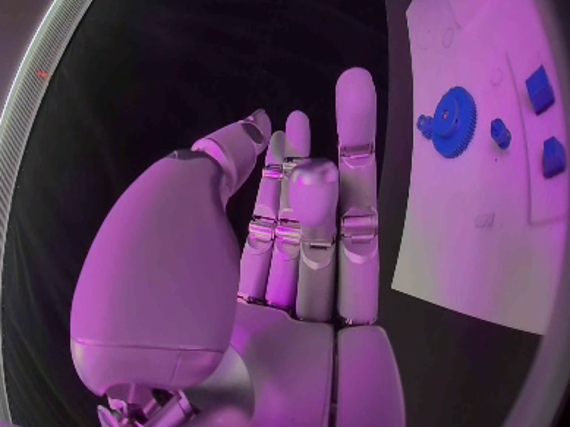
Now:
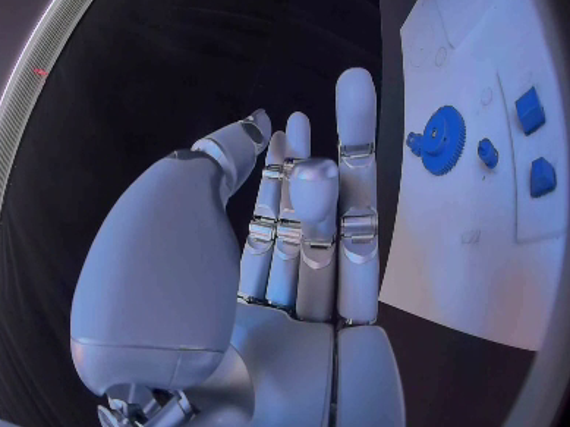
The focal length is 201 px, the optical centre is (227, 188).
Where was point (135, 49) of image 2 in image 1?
[136, 45]
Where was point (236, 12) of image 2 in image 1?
[237, 2]
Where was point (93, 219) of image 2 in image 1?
[99, 217]
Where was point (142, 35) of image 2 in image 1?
[143, 31]
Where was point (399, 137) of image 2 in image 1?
[408, 120]
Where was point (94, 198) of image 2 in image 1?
[100, 197]
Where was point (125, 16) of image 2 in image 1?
[125, 13]
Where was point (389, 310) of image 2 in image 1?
[400, 297]
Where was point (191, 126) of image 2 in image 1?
[195, 119]
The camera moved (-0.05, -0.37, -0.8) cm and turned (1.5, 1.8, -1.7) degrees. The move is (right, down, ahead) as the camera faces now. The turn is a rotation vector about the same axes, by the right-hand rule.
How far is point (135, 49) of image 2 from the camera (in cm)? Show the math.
In image 1: (136, 45)
Lens distortion: too large to triangulate
Estimated depth ≈ 75.2 cm
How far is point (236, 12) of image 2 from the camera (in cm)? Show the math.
In image 1: (237, 2)
Lens distortion: too large to triangulate
Estimated depth ≈ 70.3 cm
